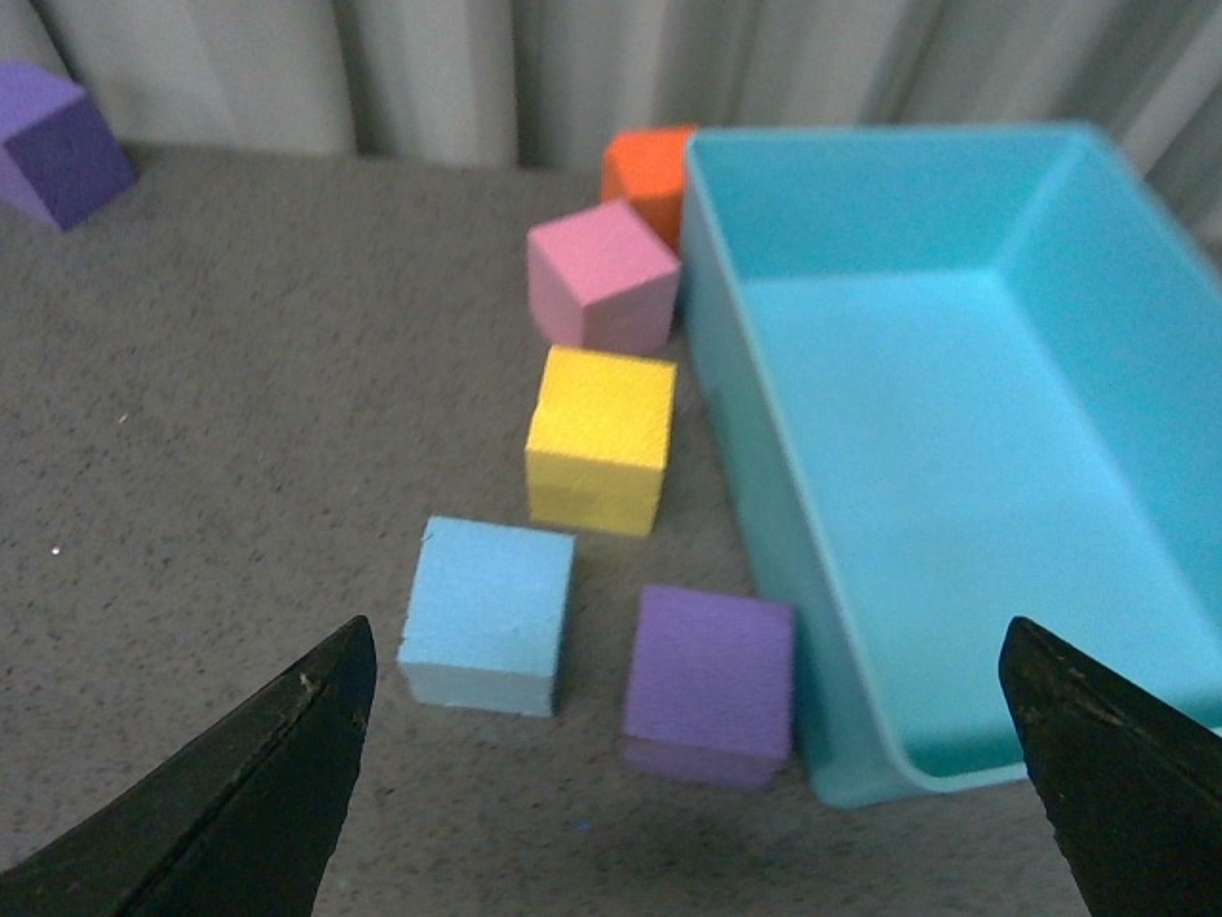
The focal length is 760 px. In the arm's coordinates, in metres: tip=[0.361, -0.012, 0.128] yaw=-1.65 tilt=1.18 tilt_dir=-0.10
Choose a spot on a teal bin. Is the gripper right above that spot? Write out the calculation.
Teal bin: pixel (957, 329)
Going straight down, the gripper lands at: (596, 901)
Error right in the picture ≈ 0.213 m
Error up in the picture ≈ 0.308 m
Picture right, in the arm's axes = (cos(yaw), sin(yaw)) = (cos(-1.65), sin(-1.65)) = (-0.079, -0.997)
Picture up, in the arm's axes = (-sin(yaw), cos(yaw)) = (0.997, -0.079)
Move = error right · picture right + error up · picture up = 0.213 · (-0.079, -0.997) + 0.308 · (0.997, -0.079) = (0.290, -0.237) m
Goal = tip + move = (0.361, -0.012) + (0.290, -0.237) = (0.651, -0.249) m
Length of the move = √(0.290² + (-0.237)²) = 0.375 m
Lined up (within 0.02 m)? 0.375 ≥ 0.02, so no
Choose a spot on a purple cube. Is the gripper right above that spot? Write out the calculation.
Purple cube: pixel (711, 682)
Going straight down, the gripper lands at: (596, 901)
Error right in the picture ≈ 0.037 m
Error up in the picture ≈ 0.062 m
Picture right, in the arm's axes = (cos(yaw), sin(yaw)) = (cos(-1.65), sin(-1.65)) = (-0.079, -0.997)
Picture up, in the arm's axes = (-sin(yaw), cos(yaw)) = (0.997, -0.079)
Move = error right · picture right + error up · picture up = 0.037 · (-0.079, -0.997) + 0.062 · (0.997, -0.079) = (0.059, -0.042) m
Goal = tip + move = (0.361, -0.012) + (0.059, -0.042) = (0.420, -0.054) m
Length of the move = √(0.059² + (-0.042)²) = 0.072 m
Lined up (within 0.02 m)? 0.072 ≥ 0.02, so no
